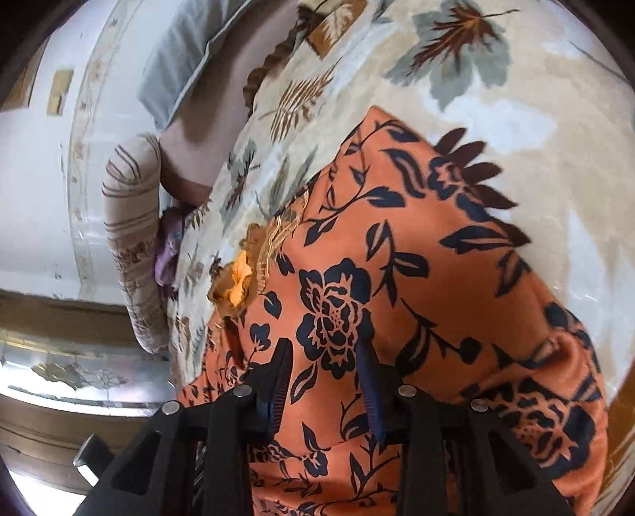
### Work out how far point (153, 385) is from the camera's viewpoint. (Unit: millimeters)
roughly 915 millimeters

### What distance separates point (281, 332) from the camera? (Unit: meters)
roughly 0.186 meters

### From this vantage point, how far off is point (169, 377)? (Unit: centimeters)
roughly 99.3 centimeters

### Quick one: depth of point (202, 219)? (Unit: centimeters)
roughly 52.1 centimeters

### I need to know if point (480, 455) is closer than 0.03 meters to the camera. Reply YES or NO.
NO

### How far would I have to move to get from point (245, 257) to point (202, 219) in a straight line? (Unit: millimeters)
roughly 330 millimeters

